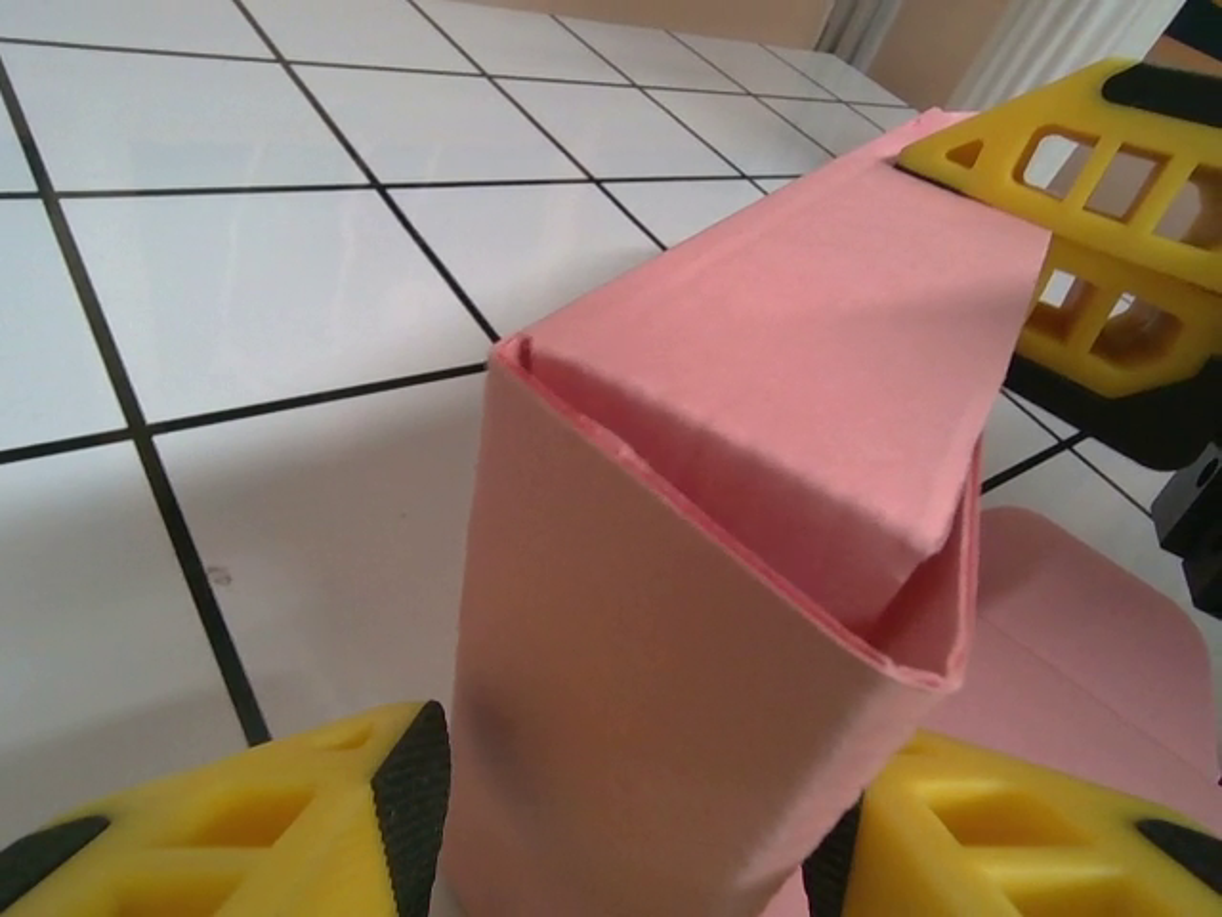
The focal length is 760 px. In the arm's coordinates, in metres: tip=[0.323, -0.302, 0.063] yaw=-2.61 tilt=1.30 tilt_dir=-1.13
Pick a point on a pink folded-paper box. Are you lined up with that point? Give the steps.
Pink folded-paper box: at (718, 597)
Spot straight below the gripper: (618, 738)
Offset right in the image ≈ -0.006 m, ignoring height (the point only appears right of the landing spot because of the viewpoint)
Offset up in the image ≈ -0.010 m, ignoring height (the point only appears above the landing spot because of the viewpoint)
Image right, in the arm's axes = (cos(yaw), sin(yaw)) = (cos(-2.61), sin(-2.61)) = (-0.862, -0.507)
Image up, in the arm's axes = (-sin(yaw), cos(yaw)) = (0.507, -0.862)
Move = offset right * image right + offset up * image up = -0.006 * (-0.862, -0.507) + (-0.010) * (0.507, -0.862) = (0.000, 0.012) m
Goal = tip + move = (0.323, -0.302) + (0.000, 0.012) = (0.323, -0.290) m
Length of the move = sqrt(0.000^2 + 0.012^2) = 0.012 m
Lined up (within 0.02 m)? 0.012 < 0.02, so yes
